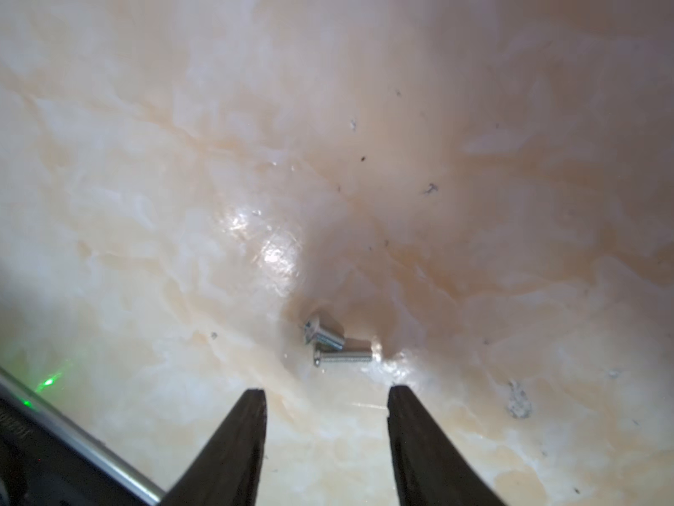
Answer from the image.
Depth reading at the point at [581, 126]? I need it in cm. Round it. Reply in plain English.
From the look of it, the point at [581, 126] is 9 cm from the camera.
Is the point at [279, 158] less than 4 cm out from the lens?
no
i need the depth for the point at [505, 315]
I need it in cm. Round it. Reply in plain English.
The range from the camera to the point at [505, 315] is 10 cm.
